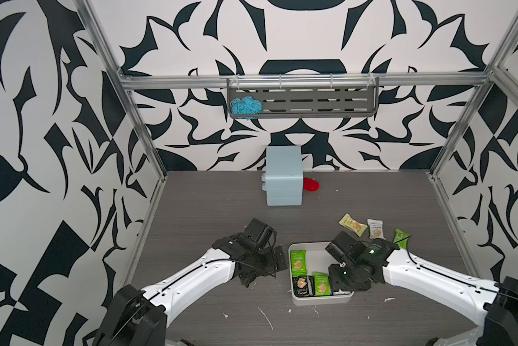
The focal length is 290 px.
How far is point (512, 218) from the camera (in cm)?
86.0
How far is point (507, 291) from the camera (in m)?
0.45
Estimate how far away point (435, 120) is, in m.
1.08
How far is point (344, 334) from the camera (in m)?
0.82
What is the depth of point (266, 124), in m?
1.10
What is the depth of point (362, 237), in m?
1.02
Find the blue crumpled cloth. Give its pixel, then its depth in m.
(247, 107), 0.925 m
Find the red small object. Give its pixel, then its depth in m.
(310, 185), 1.175 m
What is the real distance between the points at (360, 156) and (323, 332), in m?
0.71
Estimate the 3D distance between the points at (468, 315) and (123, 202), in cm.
102.0
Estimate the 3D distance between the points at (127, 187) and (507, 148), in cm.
124.6
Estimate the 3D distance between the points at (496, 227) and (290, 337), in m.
0.73
